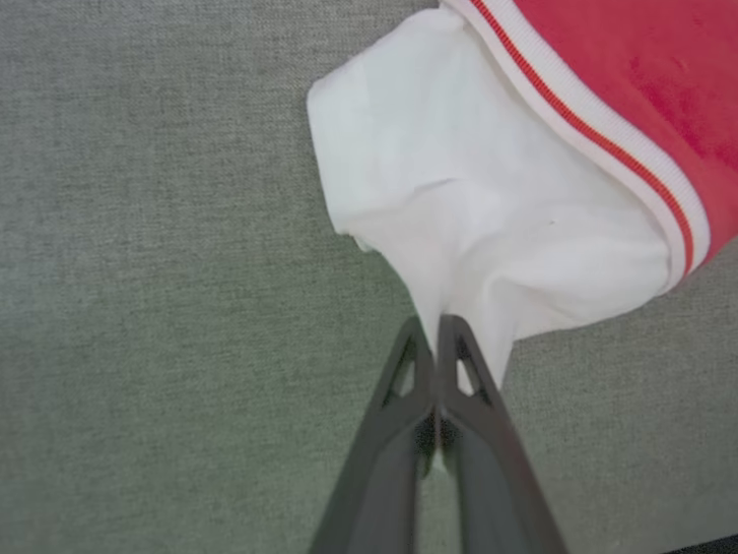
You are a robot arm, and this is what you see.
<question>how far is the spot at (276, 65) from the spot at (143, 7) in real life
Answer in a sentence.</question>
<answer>The estimated distance from the spot at (276, 65) to the spot at (143, 7) is 0.045 m.</answer>
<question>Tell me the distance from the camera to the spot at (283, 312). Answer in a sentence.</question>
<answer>The depth at the spot at (283, 312) is 0.162 m.</answer>
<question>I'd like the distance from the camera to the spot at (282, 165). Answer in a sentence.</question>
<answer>The camera sees the spot at (282, 165) at a depth of 0.160 m.</answer>
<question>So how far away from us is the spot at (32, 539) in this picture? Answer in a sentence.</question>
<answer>Looking through the camera, the spot at (32, 539) is about 0.164 m away.</answer>
